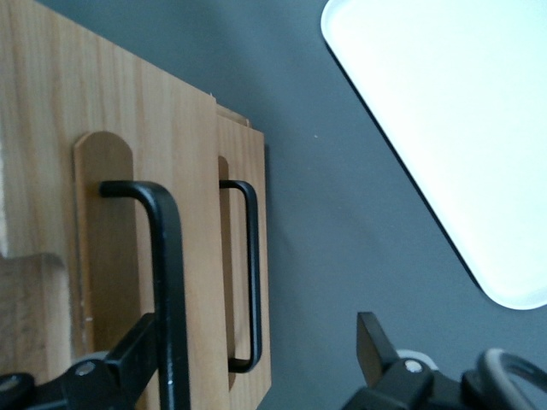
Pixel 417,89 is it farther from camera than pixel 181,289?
Yes.
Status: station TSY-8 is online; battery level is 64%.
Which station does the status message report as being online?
TSY-8
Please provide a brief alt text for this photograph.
Wooden fronts with dark handles stand beside a pale, flat object on a grey surface, with parts of a gripper at the lower edge.
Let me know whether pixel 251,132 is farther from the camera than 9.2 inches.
Yes.
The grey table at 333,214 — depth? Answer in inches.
15.1 inches.
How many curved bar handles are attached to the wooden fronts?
There are two curved bar handles.
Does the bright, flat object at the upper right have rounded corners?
Yes, its visible corners are rounded.
